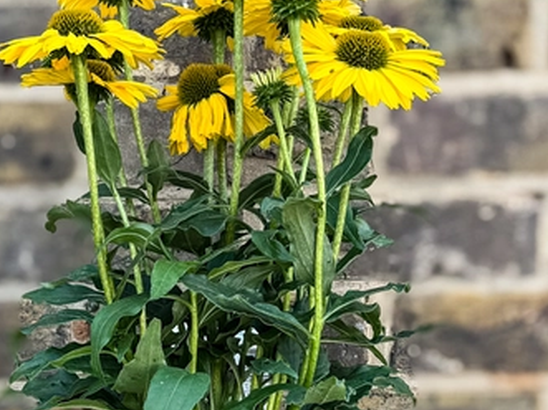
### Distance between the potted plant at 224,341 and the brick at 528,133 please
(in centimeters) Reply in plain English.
The direct distance between the potted plant at 224,341 and the brick at 528,133 works out to 39.6 cm.

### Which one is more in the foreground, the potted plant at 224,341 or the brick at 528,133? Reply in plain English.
Between the potted plant at 224,341 and the brick at 528,133, the lens is nearest to the potted plant.

